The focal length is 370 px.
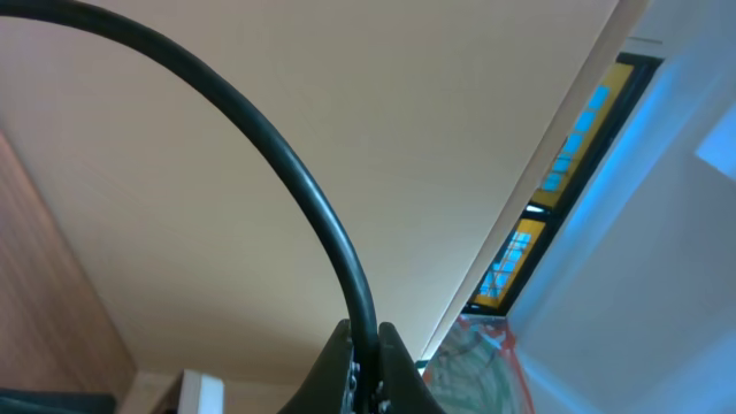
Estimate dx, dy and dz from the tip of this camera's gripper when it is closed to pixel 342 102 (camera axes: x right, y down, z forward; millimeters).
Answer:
(-34, -170, 387)

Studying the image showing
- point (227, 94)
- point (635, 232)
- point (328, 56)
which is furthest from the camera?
point (635, 232)

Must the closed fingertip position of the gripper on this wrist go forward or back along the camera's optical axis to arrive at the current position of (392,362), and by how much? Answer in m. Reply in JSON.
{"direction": "back", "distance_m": 0.025}

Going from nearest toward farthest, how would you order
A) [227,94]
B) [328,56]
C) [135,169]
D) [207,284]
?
[227,94]
[328,56]
[135,169]
[207,284]

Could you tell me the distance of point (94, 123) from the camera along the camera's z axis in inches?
19.65

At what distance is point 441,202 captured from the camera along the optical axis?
1.966 feet

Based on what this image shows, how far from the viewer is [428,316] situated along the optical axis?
2.670ft

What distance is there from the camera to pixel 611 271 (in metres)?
2.045

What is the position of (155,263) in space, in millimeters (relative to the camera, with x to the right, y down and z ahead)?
(-396, 104, 689)

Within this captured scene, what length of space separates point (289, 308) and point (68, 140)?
47.8 centimetres

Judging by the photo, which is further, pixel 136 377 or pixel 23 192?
pixel 136 377

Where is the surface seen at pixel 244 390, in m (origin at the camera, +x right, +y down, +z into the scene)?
(-0.326, 0.478, 0.972)

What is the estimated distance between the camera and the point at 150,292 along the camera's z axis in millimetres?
744

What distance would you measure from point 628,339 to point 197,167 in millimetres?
2364

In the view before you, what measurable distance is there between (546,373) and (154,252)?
2.792 m

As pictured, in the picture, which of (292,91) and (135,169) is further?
(135,169)

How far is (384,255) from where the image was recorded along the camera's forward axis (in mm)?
680

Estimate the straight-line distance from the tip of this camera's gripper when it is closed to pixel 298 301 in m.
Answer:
0.706

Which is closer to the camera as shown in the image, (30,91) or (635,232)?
(30,91)

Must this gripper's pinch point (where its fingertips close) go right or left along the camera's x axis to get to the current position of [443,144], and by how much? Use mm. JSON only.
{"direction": "right", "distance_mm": 106}

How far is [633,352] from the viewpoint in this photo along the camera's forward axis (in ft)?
6.603

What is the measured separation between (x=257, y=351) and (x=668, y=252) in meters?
1.903

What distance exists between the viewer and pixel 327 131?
20.06 inches

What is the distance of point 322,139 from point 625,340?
228.2cm

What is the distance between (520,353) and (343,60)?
9.789 feet

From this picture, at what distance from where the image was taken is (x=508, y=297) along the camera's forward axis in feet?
9.241

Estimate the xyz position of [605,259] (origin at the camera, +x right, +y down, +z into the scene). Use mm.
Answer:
(1317, 285, 2059)
